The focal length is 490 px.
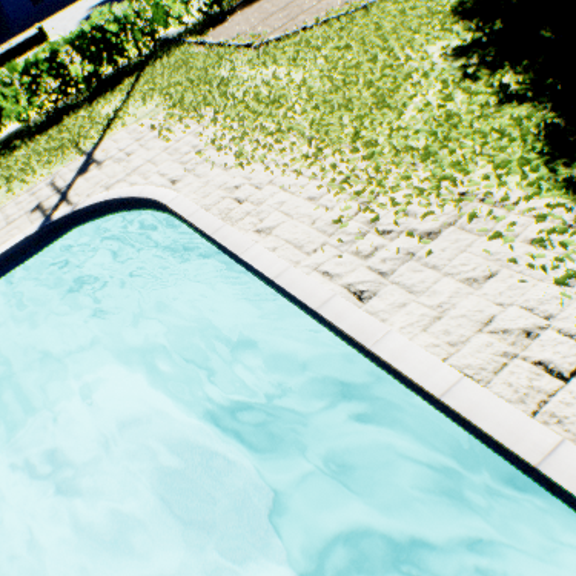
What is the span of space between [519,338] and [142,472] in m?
6.26

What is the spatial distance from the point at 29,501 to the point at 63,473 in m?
0.73

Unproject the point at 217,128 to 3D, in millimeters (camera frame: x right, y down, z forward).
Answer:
(-1511, -3325, 10133)

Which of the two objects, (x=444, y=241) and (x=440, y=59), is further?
(x=440, y=59)

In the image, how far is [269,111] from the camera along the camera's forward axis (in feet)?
32.0

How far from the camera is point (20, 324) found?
10.1 m

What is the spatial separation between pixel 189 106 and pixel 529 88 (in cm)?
730

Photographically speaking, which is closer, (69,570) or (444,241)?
(444,241)

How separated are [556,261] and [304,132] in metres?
4.92

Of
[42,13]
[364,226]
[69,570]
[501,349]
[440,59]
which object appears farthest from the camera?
[42,13]

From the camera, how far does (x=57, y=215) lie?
378 inches

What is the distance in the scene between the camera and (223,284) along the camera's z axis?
9089mm

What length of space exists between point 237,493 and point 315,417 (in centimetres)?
165

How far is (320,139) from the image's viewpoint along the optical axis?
8.24 m

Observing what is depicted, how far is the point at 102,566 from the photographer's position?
7005 mm

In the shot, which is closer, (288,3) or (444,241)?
(444,241)

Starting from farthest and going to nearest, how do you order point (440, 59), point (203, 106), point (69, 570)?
point (203, 106) → point (440, 59) → point (69, 570)

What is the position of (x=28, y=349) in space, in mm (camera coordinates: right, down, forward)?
(-5862, 1382, 10438)

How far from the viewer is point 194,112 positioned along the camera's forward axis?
11008mm

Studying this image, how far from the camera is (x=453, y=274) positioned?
5317 millimetres

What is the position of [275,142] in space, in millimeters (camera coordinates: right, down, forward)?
(-260, -2580, 8732)

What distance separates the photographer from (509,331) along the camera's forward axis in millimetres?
4646

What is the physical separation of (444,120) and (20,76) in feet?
44.0
